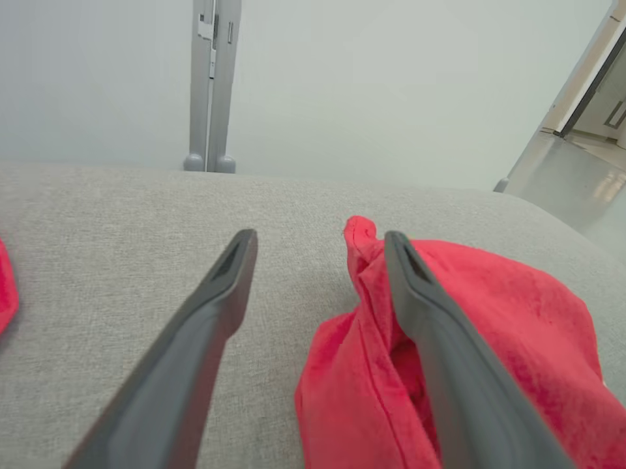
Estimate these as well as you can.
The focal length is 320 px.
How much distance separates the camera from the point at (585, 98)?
331.9 centimeters.
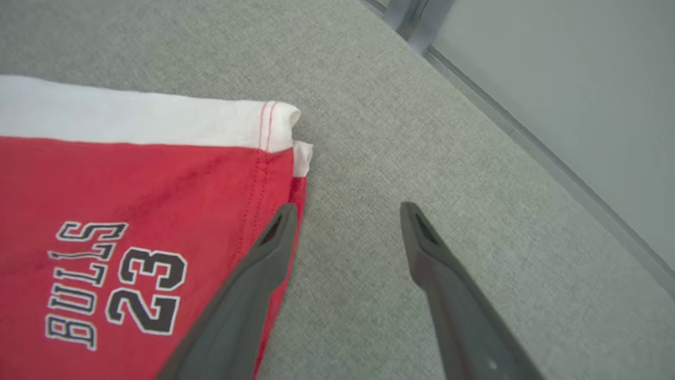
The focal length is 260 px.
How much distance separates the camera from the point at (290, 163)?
13.3 centimeters.
